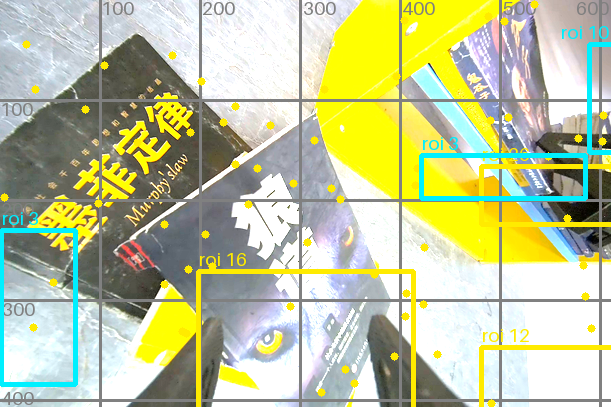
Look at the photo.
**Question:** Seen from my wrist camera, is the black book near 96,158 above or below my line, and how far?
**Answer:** 45 mm up

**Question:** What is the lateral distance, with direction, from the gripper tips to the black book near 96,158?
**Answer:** 123 mm to the left

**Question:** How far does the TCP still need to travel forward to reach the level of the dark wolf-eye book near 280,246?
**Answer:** 79 mm

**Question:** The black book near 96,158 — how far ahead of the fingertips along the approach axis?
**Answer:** 81 mm

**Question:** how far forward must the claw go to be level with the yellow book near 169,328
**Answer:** 29 mm

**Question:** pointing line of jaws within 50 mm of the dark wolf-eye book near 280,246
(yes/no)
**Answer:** yes

